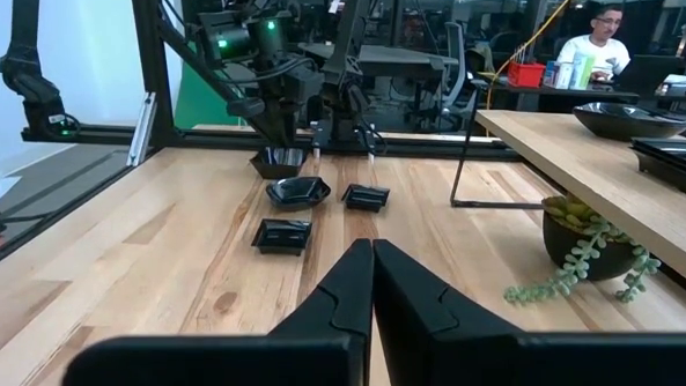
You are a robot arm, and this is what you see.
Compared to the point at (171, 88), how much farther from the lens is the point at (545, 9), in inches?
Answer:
About 99.6 inches.
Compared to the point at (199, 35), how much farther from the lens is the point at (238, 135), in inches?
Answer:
About 9.8 inches.
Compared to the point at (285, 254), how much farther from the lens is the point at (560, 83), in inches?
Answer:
About 75.0 inches.
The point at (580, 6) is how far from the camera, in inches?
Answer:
About 116.1 inches.
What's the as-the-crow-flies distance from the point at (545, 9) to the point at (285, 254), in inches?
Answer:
About 148.4 inches.
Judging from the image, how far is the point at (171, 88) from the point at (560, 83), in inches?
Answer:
About 93.6 inches.
